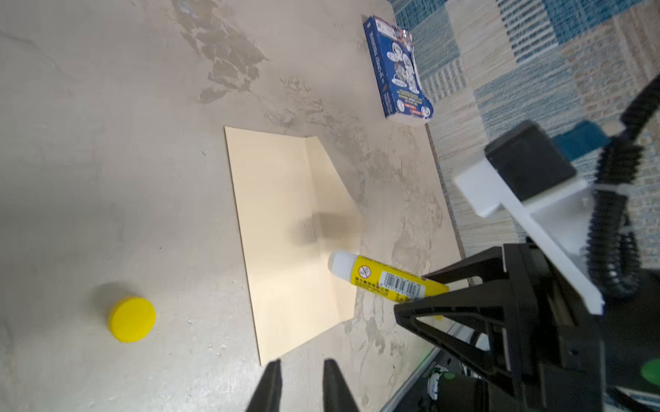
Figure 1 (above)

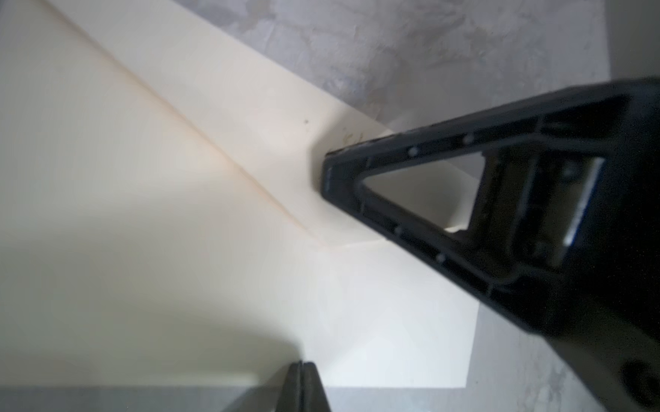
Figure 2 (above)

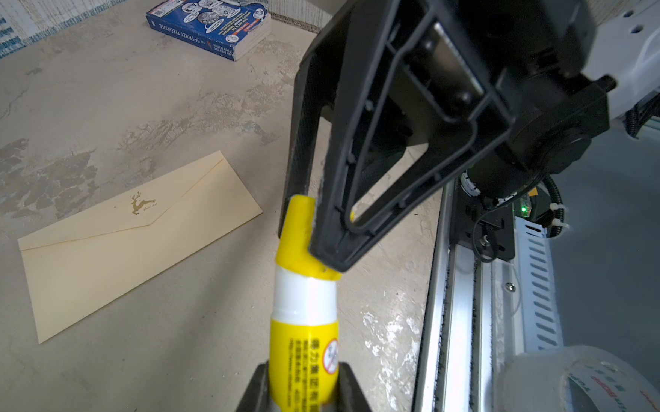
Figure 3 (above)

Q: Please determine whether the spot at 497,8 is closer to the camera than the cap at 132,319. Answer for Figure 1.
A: no
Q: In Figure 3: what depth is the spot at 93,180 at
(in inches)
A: 11 inches.
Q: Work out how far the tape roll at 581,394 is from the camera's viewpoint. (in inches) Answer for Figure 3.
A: The depth is 10 inches.
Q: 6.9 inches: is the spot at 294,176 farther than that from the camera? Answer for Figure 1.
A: yes
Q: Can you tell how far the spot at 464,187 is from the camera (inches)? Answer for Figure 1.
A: Estimated at 6 inches.
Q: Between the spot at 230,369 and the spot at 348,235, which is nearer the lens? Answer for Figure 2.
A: It's the spot at 230,369.
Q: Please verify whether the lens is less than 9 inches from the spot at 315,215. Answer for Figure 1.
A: no
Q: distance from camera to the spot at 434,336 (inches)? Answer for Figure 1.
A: Roughly 8 inches from the viewpoint.
